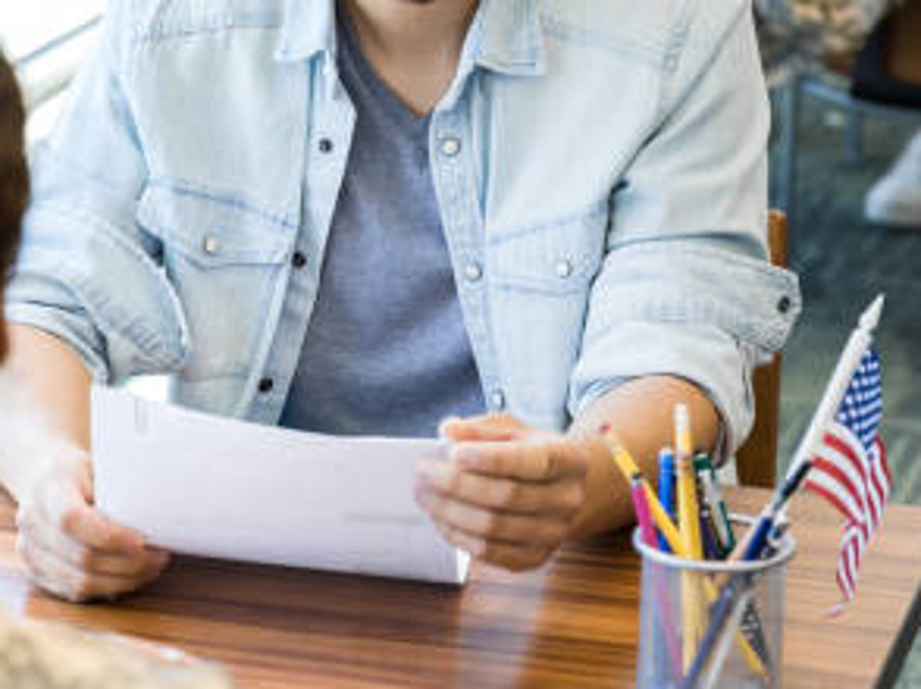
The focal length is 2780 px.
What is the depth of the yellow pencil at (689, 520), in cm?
141.3
